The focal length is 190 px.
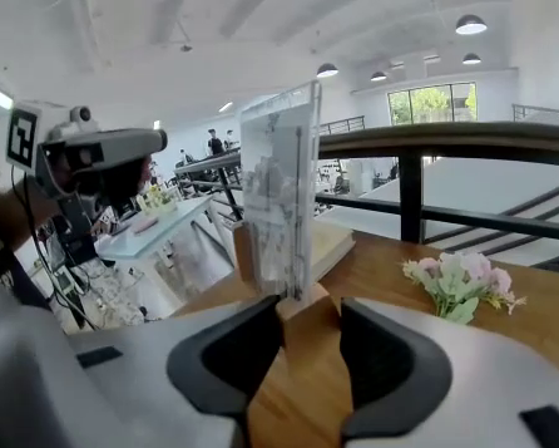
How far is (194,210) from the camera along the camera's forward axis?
54.46 inches

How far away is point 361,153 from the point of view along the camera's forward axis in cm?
46.9

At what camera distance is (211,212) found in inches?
61.34

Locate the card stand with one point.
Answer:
(281, 188)

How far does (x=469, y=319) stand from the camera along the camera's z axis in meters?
0.187

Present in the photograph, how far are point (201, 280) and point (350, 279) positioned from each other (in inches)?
74.05

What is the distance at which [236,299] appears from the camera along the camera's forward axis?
476mm

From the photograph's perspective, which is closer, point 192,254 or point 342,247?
point 342,247

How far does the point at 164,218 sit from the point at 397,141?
1.532m

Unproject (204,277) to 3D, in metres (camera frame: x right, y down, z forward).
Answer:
(-0.788, 0.568, 1.972)

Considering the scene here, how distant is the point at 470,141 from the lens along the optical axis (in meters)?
0.238

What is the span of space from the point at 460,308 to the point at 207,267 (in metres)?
2.226

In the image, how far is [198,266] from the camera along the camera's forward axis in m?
2.200

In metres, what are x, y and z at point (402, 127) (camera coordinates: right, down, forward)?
(0.285, -0.226, 0.349)

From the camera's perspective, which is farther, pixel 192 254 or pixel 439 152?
pixel 192 254

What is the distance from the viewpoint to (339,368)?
25.1 cm

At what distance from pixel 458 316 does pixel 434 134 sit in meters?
0.361

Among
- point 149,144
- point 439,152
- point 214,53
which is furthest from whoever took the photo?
point 214,53
